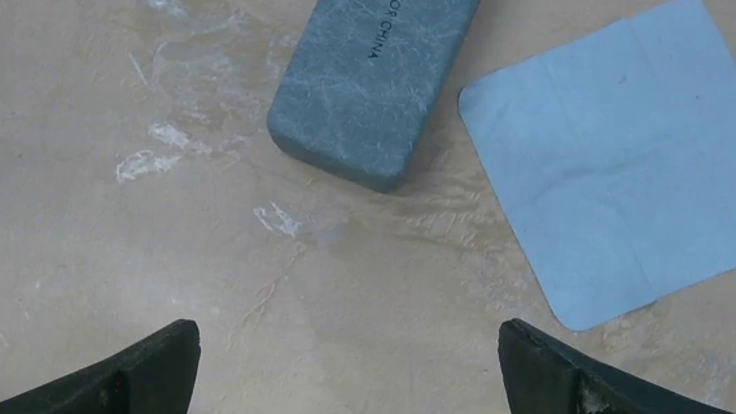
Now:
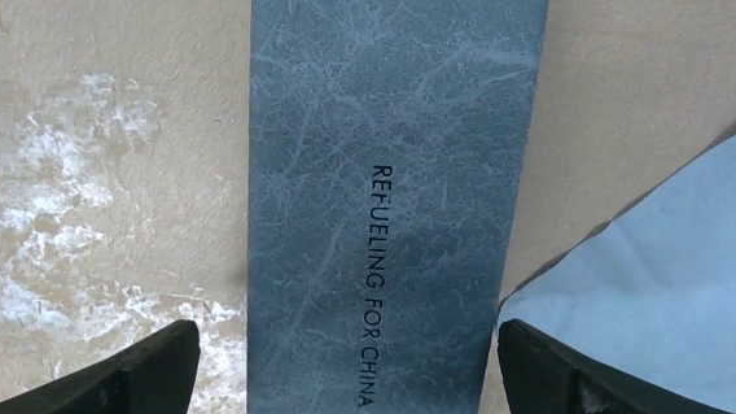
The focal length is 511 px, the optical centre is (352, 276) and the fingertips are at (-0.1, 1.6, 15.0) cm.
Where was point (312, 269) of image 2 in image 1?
out of view
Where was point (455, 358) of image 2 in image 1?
[435, 41]
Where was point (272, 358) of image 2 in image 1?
[328, 11]
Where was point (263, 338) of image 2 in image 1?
out of view
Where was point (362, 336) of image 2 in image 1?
[385, 13]
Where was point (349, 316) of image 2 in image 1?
out of view
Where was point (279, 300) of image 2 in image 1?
out of view
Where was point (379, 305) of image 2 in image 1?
out of view
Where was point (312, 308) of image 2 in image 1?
out of view
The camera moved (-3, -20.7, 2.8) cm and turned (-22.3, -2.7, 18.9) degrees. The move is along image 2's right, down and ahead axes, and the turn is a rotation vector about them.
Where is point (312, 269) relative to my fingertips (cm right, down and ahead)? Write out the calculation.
Same point in image 1: out of view, so can't triangulate
Depth by eye ≈ 13.0 cm
Right of the camera = (x - centre x) · depth / focal length = (312 - 352) · 13.0 / 511 = -1.0 cm
Down from the camera = (y - centre y) · depth / focal length = (269 - 276) · 13.0 / 511 = -0.2 cm
Offset = (right, down, depth) - fingertips = (-1.0, -0.2, 13.0) - (-0.1, 1.6, 15.0) = (-0.9, -1.8, -2.0) cm
Between the fingers? no
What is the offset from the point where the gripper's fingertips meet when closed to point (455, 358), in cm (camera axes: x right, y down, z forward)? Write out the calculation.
Same point in image 1: (435, 41)
Lens distortion: small
Without the rotation = (435, 41) rotated by (22.3, 2.7, -18.9) degrees = (343, -298)
Disparity in y = -298 - 358 = -656 px
Pixels from centre = -298 - 276 = -574 px
Depth = (focal length · move down - pixels from centre · move ahead) / disparity = (511 · (-20.7) - (-574) · 2.8) / (-656) = (-10577.7 - (-1607.2)) / (-656) = -8970.5 / (-656) = 13.7 cm
Right of the camera = (x - centre x) · depth / focal length = (455 - 352) · 13.7 / 511 = 2.8 cm
Down from the camera = (y - centre y) · depth / focal length = (358 - 276) · 13.7 / 511 = 2.2 cm
Offset = (right, down, depth) - fingertips = (2.8, 2.2, 13.7) - (-0.1, 1.6, 15.0) = (2.9, 0.6, -1.3) cm
Between the fingers? maybe
